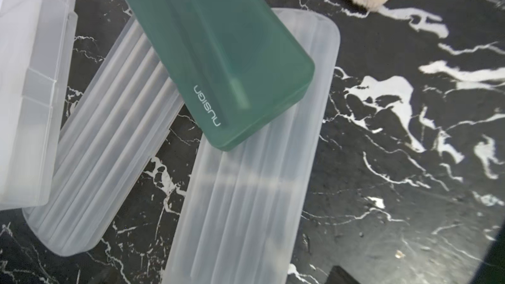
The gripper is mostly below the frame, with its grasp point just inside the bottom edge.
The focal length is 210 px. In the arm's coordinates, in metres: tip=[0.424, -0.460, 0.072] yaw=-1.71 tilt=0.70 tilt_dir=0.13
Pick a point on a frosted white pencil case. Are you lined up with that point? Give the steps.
Frosted white pencil case: at (241, 229)
Going straight down, the gripper lands at: (242, 252)
Error right in the image ≈ -0.001 m
Error up in the image ≈ 0.014 m
Image right, in the arm's axes = (cos(yaw), sin(yaw)) = (cos(-1.71), sin(-1.71)) = (-0.139, -0.990)
Image up, in the arm's axes = (-sin(yaw), cos(yaw)) = (0.990, -0.139)
Move = error right × image right + error up × image up = -0.001 × (-0.139, -0.990) + 0.014 × (0.990, -0.139) = (0.014, -0.001) m
Goal = tip + move = (0.424, -0.460) + (0.014, -0.001) = (0.438, -0.461) m
Length of the move = √(0.014² + (-0.001)²) = 0.014 m
Lined up (within 0.02 m)? 0.014 < 0.02, so yes
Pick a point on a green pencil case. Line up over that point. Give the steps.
Green pencil case: at (217, 54)
Going straight down, the gripper lands at: (242, 252)
Error right in the image ≈ -0.005 m
Error up in the image ≈ 0.109 m
Image right, in the arm's axes = (cos(yaw), sin(yaw)) = (cos(-1.71), sin(-1.71)) = (-0.139, -0.990)
Image up, in the arm's axes = (-sin(yaw), cos(yaw)) = (0.990, -0.139)
Move = error right × image right + error up × image up = -0.005 × (-0.139, -0.990) + 0.109 × (0.990, -0.139) = (0.109, -0.010) m
Goal = tip + move = (0.424, -0.460) + (0.109, -0.010) = (0.533, -0.470) m
Length of the move = √(0.109² + (-0.010)²) = 0.109 m
Lined up before the move (within 0.02 m)? 0.109 ≥ 0.02, so no
